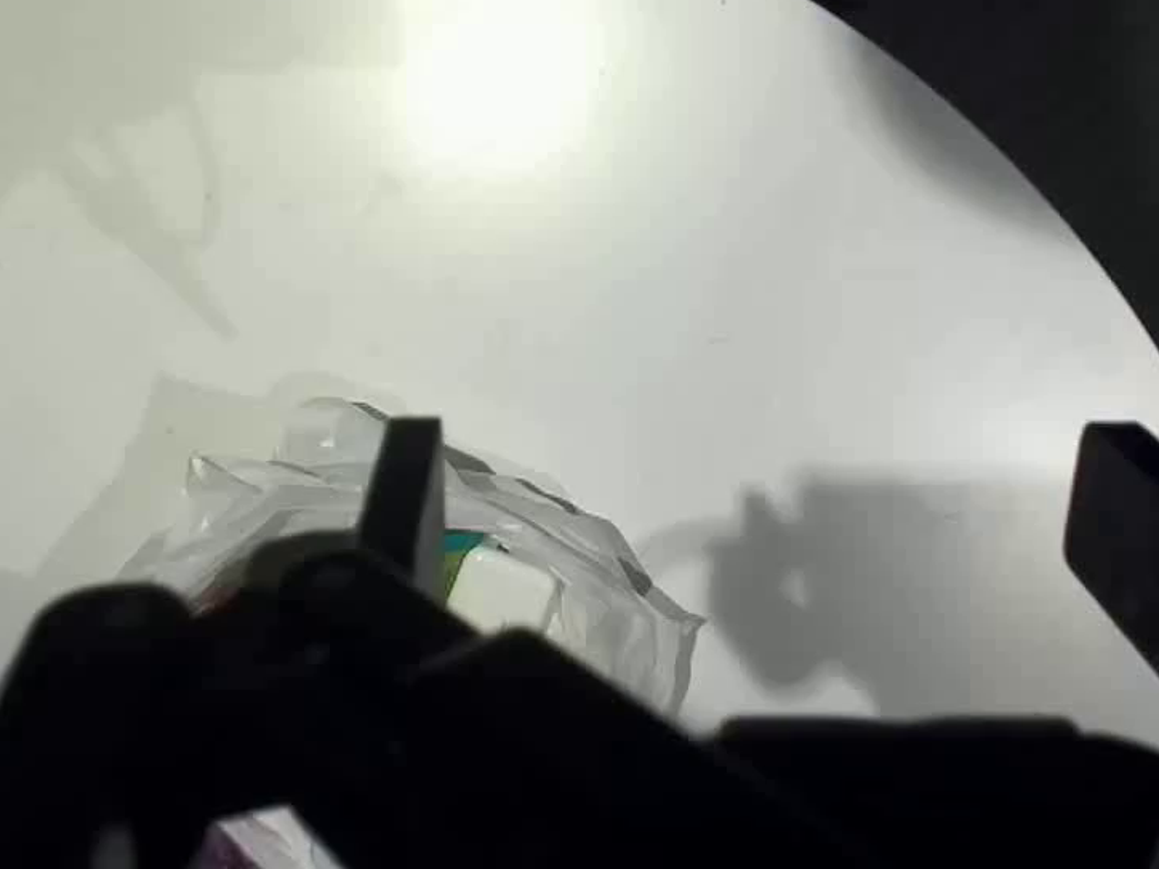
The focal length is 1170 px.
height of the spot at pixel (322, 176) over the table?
~0.0 centimetres.

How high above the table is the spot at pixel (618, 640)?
~2.8 centimetres.

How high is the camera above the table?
~55.2 centimetres.

